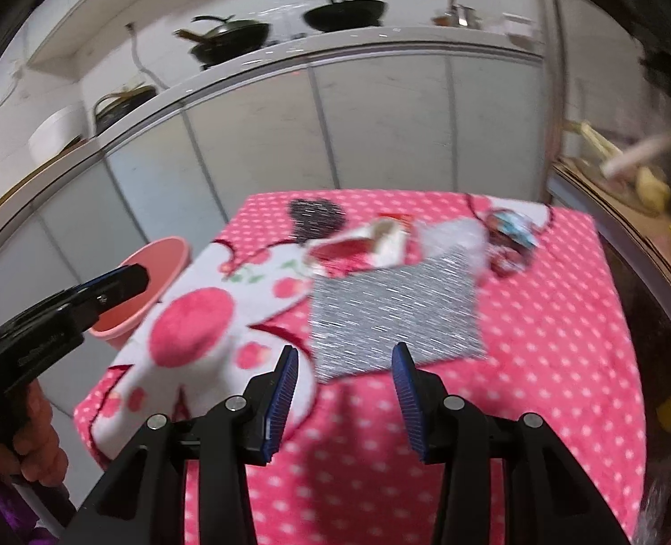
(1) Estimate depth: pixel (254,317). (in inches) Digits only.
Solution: 10.0
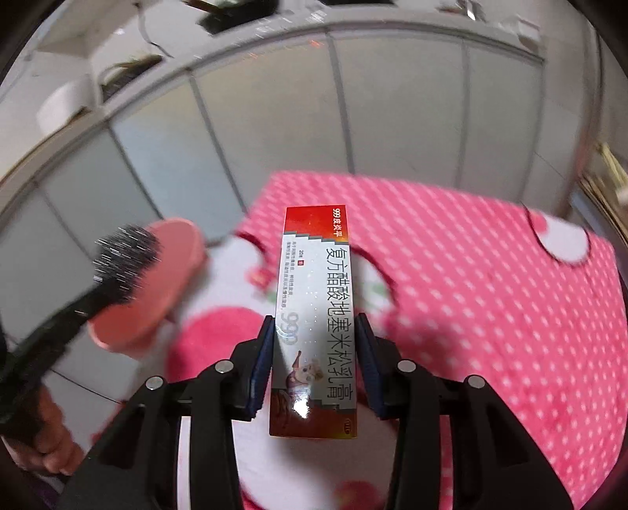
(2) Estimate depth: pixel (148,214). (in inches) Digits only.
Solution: 30.4
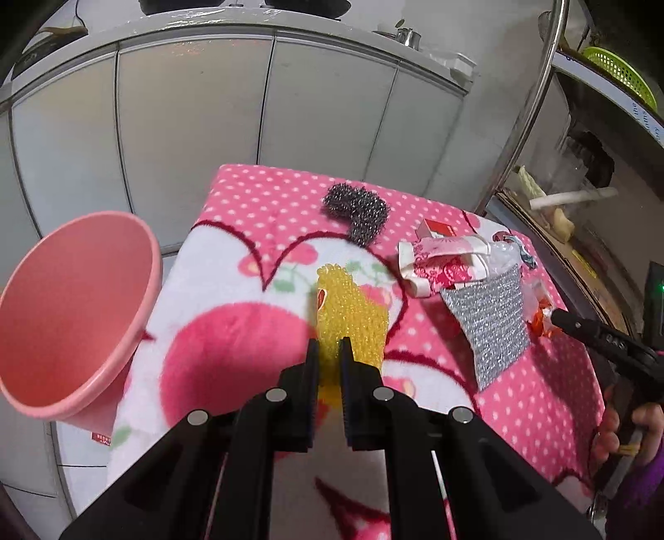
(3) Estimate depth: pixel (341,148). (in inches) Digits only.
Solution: 29.5
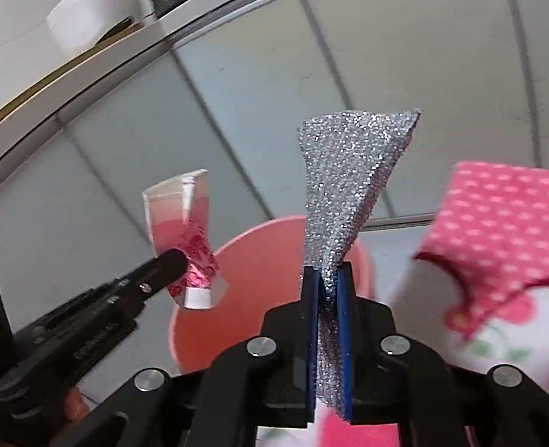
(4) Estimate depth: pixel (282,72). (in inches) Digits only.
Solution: 30.0
